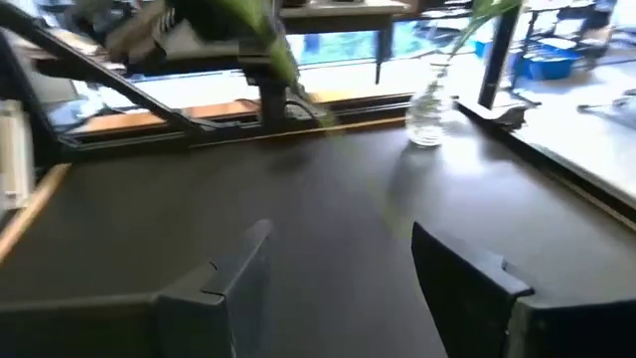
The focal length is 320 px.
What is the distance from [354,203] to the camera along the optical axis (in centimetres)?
42.1

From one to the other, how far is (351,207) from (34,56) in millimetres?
499

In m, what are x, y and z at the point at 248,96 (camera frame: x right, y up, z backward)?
(-0.170, 0.186, -0.725)

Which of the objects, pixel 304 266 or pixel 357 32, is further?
pixel 357 32

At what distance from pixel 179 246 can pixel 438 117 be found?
1.364 ft

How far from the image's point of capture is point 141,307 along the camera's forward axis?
36 mm

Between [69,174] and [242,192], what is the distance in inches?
11.08

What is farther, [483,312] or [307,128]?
[307,128]

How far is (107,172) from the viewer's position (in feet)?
1.608

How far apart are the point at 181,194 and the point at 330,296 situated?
259 millimetres

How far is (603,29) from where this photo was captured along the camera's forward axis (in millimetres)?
3318

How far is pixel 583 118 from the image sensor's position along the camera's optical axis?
2.632 metres

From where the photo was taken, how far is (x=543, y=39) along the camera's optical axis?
3.441 m

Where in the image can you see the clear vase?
(427, 113)

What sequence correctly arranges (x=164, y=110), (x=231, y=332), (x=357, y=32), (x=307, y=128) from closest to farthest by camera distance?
(x=231, y=332) → (x=164, y=110) → (x=307, y=128) → (x=357, y=32)

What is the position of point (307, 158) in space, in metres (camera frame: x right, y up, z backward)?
(-0.027, 0.034, -0.514)

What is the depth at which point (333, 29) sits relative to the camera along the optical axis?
0.892 metres

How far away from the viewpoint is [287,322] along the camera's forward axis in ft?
0.938
